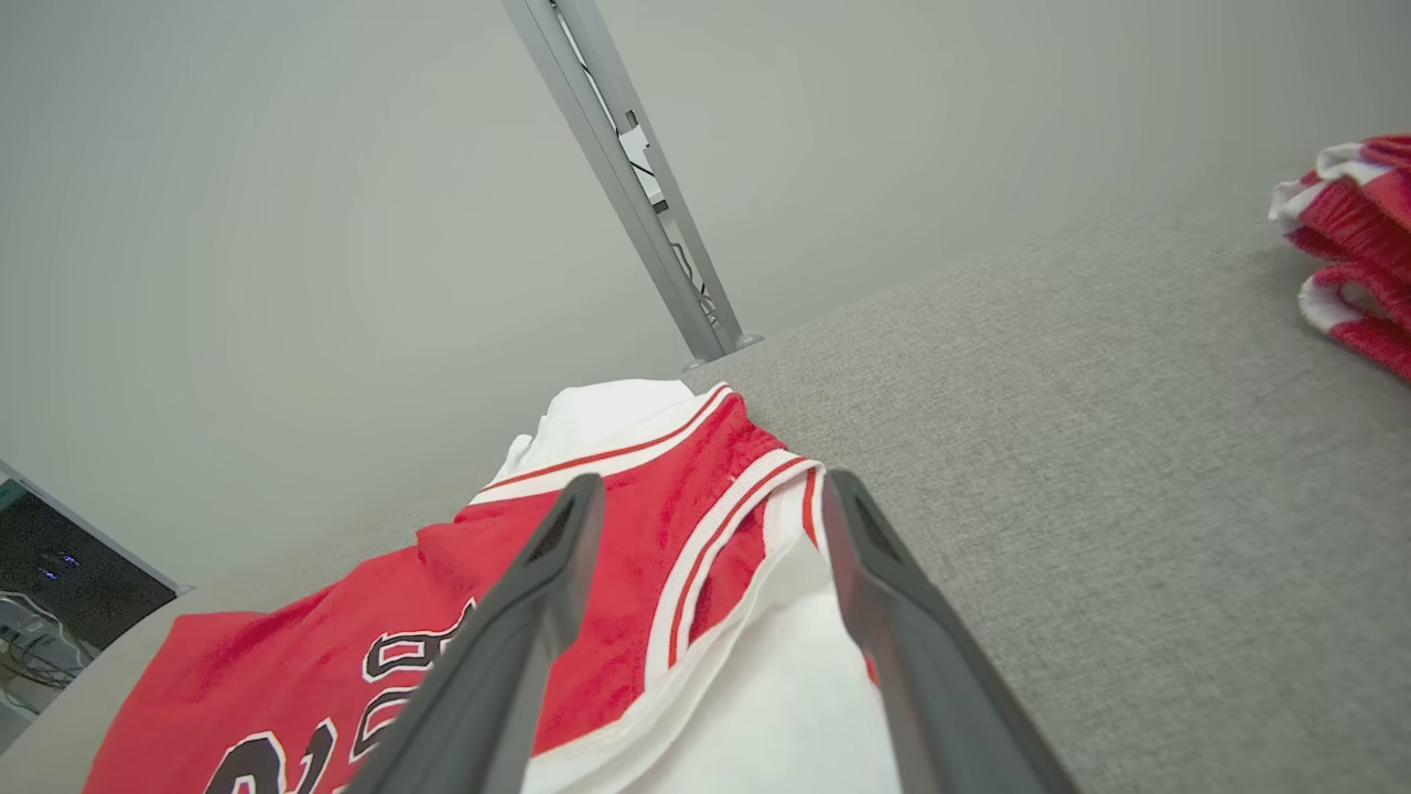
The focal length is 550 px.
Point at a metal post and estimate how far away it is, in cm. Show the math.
Location: (628, 188)
Edge pixels: (601, 185), (664, 153)
Size in the image = √((664 − 601)² + (185 − 153)²) = 71 px
Real size ≈ 7.1 cm
Depth = focal length × real size ÷ size in the image = 550 × 7.1 ÷ 71 = 55.0 cm
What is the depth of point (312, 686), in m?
0.236
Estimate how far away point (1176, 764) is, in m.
0.107
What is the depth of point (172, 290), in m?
0.614
